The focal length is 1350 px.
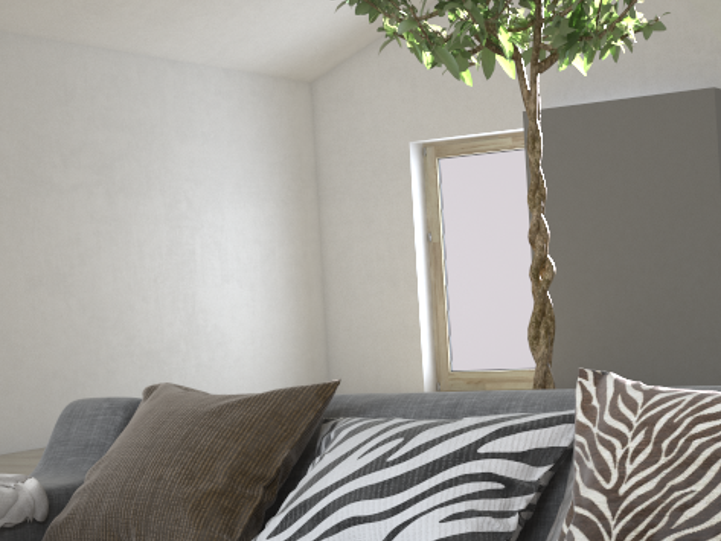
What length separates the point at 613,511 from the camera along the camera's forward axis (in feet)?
5.89

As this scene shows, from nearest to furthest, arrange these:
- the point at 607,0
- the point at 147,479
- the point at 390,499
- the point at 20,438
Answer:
the point at 390,499, the point at 147,479, the point at 607,0, the point at 20,438

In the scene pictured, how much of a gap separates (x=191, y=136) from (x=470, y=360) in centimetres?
288

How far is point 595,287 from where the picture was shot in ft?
33.2

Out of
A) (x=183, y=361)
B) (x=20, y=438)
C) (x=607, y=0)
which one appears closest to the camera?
(x=607, y=0)

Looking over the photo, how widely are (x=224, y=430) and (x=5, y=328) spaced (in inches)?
284

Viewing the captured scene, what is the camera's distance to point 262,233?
1147 cm

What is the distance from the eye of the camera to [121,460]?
260cm

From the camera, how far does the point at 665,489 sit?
1.76m

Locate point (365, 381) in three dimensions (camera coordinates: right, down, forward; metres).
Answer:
(0.05, 0.96, 11.81)

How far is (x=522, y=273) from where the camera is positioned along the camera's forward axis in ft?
36.4

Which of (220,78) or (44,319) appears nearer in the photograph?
(44,319)

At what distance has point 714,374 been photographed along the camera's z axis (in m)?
9.55

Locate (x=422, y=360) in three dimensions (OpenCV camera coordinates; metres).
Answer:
(0.52, 0.76, 11.46)

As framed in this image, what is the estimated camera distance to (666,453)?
179cm

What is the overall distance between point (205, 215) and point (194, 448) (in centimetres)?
853

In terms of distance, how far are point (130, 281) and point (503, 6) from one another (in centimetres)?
786

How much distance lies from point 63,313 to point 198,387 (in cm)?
139

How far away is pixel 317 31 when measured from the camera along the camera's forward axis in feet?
36.5

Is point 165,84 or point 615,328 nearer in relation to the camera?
point 615,328

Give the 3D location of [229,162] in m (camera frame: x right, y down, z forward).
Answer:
(-1.02, -0.86, 11.20)

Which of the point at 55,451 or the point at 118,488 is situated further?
the point at 55,451

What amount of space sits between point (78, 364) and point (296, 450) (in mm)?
7583
